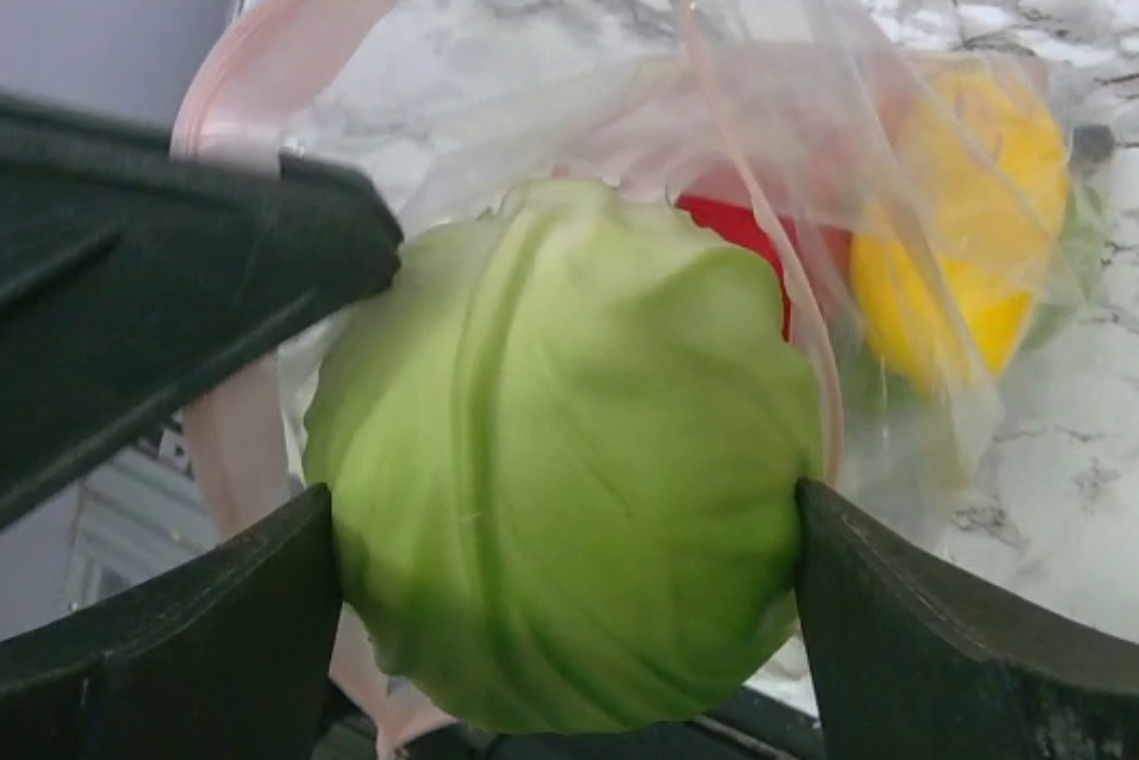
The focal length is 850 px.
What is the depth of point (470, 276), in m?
0.127
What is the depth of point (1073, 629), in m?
0.082
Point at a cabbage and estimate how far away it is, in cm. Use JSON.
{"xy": [560, 388], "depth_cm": 11.9}
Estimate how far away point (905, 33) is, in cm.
37.5
